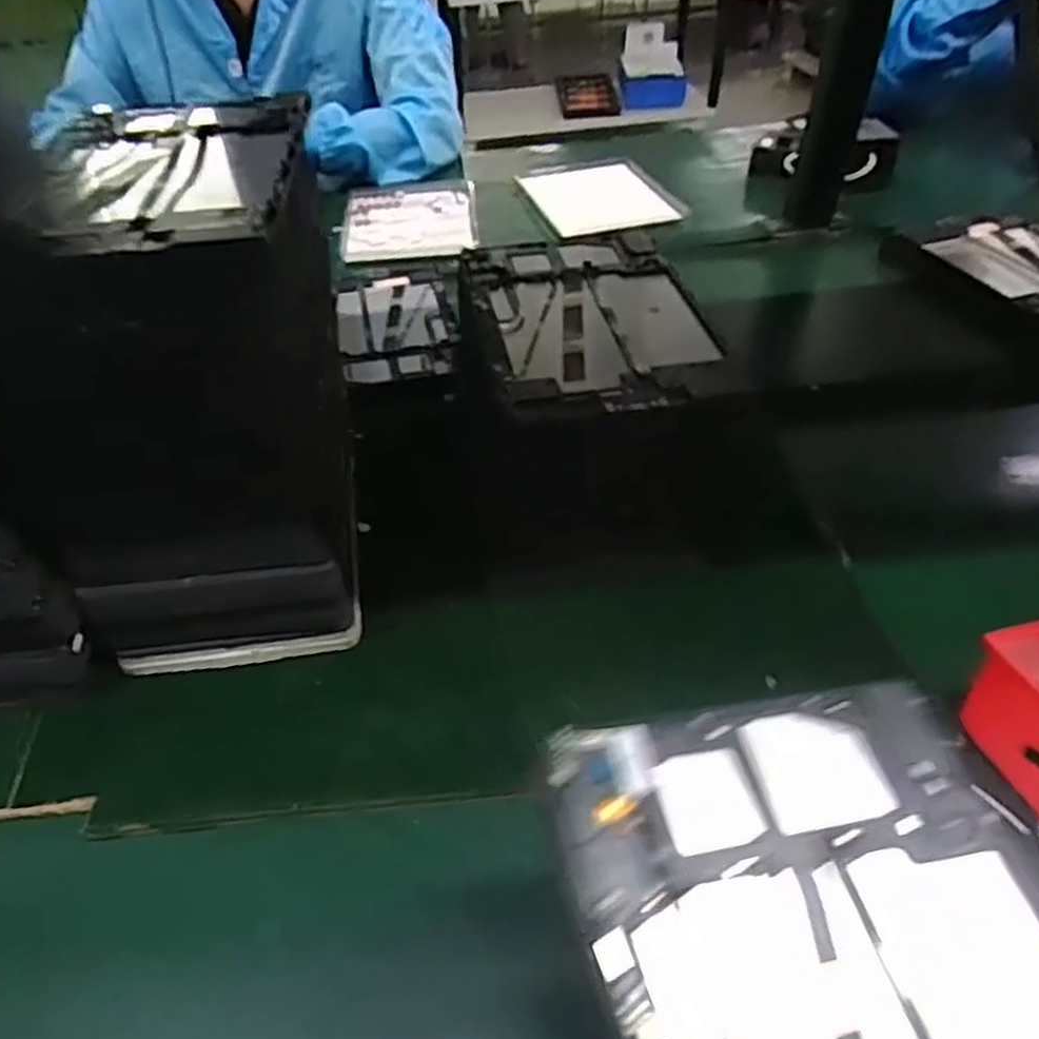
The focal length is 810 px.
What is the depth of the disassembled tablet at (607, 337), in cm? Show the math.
Endpoints: (466, 347), (709, 326)
Actual span ≈ 16.6 cm
Span in pixels = sqrt((709 - 466)^2 + (347 - 326)^2) = 244 px
Depth = focal length * actual span / span in pixels = 810 * 16.6 / 244 = 55.1 cm
